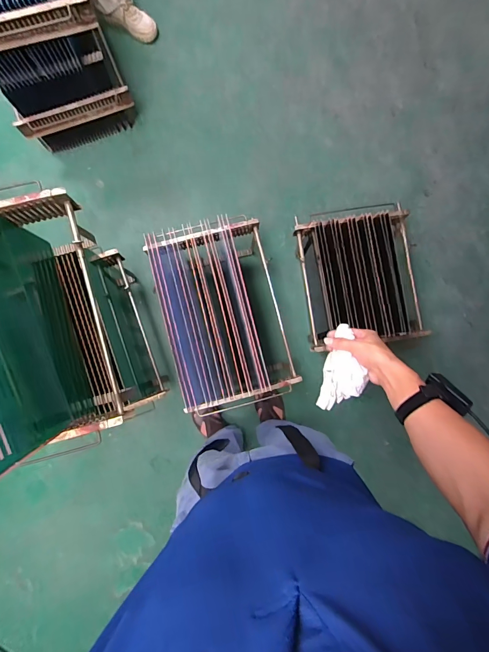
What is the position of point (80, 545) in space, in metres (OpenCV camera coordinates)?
(-0.648, 0.868, 1.387)

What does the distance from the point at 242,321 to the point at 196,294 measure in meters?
0.160

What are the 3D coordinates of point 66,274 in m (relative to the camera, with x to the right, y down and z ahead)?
(-0.492, -0.144, 0.974)

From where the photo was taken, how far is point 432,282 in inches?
55.89

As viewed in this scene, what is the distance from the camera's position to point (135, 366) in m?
1.236

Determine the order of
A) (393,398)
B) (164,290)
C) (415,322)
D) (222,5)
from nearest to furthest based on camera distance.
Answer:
(393,398), (164,290), (415,322), (222,5)

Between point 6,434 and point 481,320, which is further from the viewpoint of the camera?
point 481,320

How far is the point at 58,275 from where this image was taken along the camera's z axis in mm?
966

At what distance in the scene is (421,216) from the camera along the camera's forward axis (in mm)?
1469

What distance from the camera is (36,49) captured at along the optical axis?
1.029 m

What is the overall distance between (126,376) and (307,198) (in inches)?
40.79

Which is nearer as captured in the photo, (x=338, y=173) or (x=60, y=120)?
(x=60, y=120)

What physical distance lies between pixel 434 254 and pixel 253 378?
929 mm

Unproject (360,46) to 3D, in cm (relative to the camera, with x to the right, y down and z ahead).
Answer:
(47.6, -114.4, 143.9)

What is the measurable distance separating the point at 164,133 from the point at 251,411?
1206 millimetres

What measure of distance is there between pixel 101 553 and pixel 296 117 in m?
1.990

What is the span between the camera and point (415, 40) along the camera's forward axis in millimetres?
1506

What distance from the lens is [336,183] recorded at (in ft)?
4.977

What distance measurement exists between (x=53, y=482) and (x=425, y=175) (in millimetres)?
1964

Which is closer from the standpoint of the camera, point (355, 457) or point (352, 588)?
point (352, 588)

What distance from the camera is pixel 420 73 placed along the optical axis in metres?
1.538

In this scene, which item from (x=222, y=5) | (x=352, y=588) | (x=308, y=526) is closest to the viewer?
(x=352, y=588)

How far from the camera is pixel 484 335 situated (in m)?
1.428
